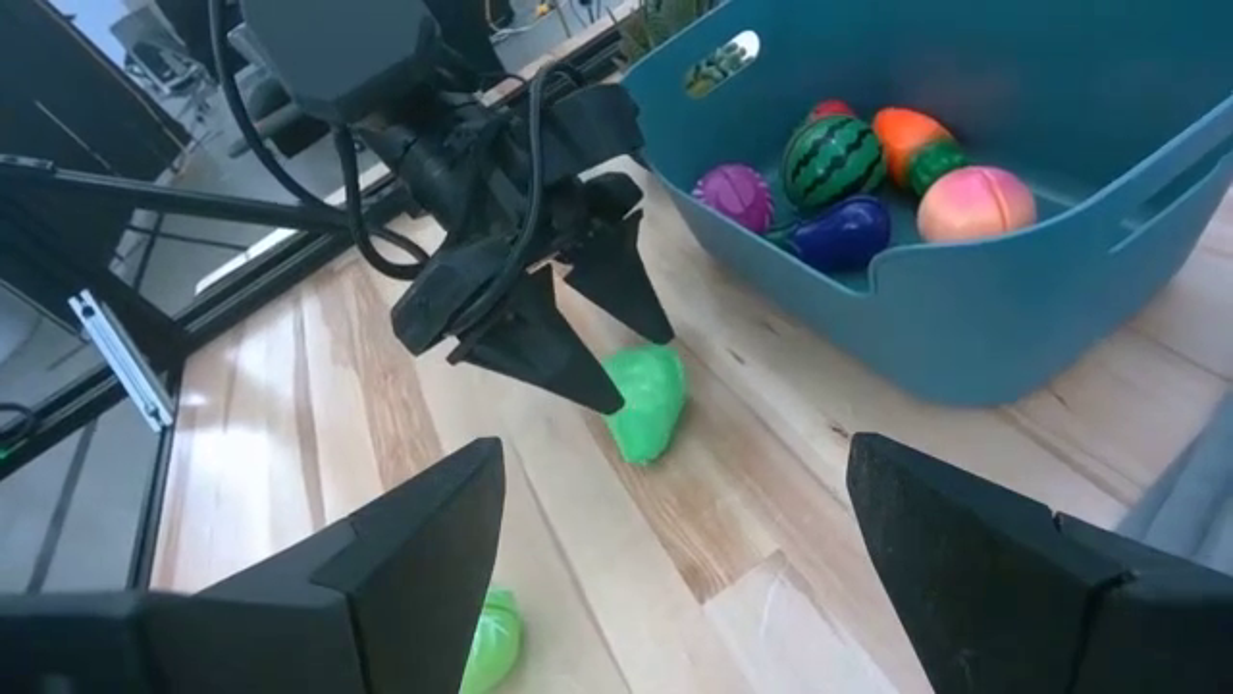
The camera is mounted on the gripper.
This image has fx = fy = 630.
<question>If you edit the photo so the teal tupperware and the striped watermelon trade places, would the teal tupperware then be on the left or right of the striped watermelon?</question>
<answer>left</answer>
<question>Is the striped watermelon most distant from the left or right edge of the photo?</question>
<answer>left</answer>
